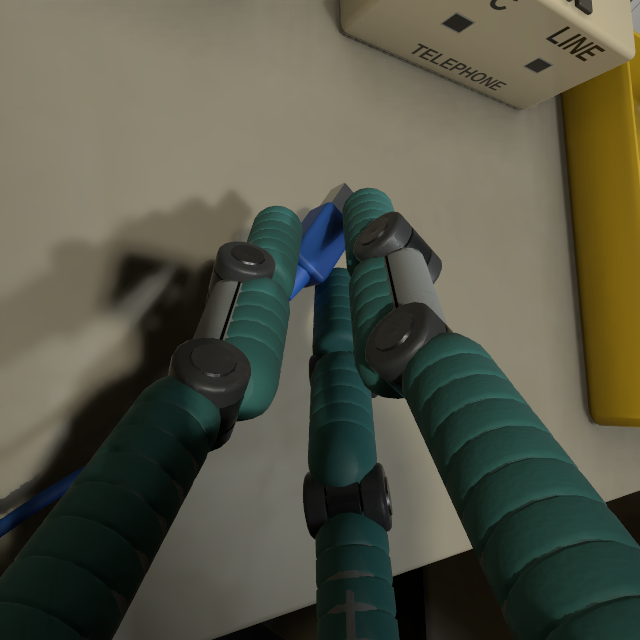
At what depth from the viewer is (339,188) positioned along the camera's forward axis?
0.188 m

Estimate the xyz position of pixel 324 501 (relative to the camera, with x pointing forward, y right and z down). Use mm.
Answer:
(117, 1, 39)

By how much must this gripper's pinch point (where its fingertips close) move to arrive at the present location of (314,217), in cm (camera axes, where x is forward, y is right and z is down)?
(1.3, -0.4, -1.5)

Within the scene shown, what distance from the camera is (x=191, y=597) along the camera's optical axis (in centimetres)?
20.1

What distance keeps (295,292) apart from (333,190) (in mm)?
44

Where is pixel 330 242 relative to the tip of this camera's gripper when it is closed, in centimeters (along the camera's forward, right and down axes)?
(1.2, 0.1, -0.7)

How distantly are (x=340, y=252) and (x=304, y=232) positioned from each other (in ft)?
0.046

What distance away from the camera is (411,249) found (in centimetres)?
12.5

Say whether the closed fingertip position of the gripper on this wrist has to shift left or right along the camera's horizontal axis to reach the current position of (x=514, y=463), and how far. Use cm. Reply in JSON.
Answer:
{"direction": "right", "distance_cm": 2.0}

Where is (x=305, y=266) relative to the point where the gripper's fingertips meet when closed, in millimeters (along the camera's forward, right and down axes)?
(6, -7, 1)

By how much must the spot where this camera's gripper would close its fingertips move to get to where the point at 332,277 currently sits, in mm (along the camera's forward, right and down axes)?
(9, 2, 5)

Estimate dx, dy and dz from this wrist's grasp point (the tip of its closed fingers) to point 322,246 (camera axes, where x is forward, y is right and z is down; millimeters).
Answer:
(10, -2, -5)

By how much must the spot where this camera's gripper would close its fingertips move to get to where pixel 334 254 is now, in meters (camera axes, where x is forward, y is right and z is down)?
(0.012, 0.002, -0.003)

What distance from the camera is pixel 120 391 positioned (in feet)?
0.636

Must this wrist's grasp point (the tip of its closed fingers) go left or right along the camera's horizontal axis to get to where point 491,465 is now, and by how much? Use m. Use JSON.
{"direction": "right", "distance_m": 0.018}

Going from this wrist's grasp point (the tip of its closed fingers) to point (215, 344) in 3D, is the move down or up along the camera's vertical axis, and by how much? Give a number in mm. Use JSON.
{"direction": "down", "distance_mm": 23}

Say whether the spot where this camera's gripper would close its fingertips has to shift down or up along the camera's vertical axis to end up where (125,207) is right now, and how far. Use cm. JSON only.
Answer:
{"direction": "up", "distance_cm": 2.4}

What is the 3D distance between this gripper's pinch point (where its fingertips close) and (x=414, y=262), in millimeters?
50

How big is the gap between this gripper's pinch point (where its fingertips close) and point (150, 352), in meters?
0.081

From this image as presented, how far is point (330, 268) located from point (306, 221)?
0.019 metres
